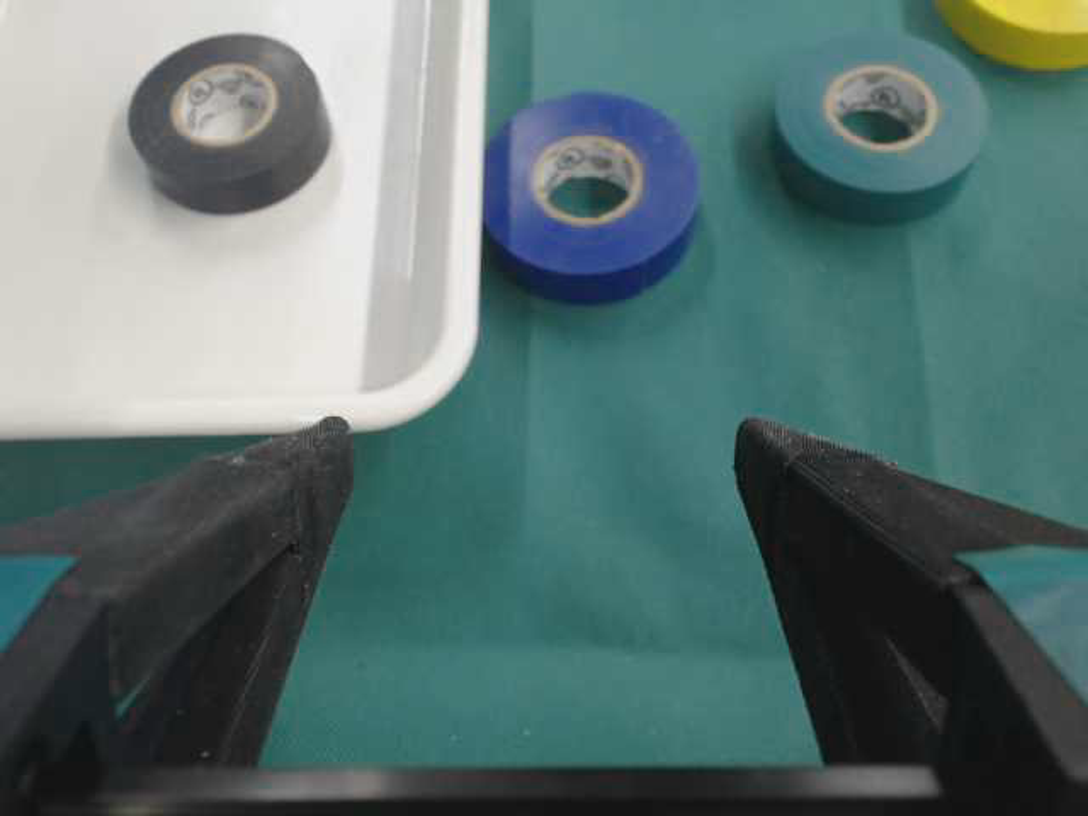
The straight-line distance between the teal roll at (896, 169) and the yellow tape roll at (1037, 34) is 8cm.
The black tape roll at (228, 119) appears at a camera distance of 39cm.
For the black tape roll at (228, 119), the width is 6cm.
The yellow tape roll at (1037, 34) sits 38cm from the camera.
